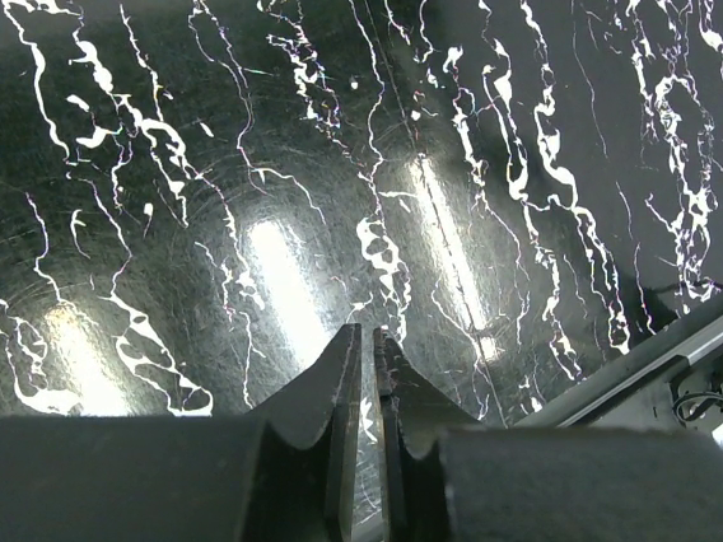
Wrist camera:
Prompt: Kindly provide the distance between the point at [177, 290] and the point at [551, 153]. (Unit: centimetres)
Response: 30.1 cm.

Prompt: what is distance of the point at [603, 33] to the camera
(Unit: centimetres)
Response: 40.7 cm.

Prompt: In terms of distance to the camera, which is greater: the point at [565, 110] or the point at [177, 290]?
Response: The point at [565, 110].

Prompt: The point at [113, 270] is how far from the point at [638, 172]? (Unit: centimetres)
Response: 42.3 cm.

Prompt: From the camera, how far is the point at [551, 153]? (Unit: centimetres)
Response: 39.6 cm.

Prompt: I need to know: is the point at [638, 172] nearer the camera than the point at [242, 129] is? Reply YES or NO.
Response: NO.

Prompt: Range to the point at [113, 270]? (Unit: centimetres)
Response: 29.1 cm.

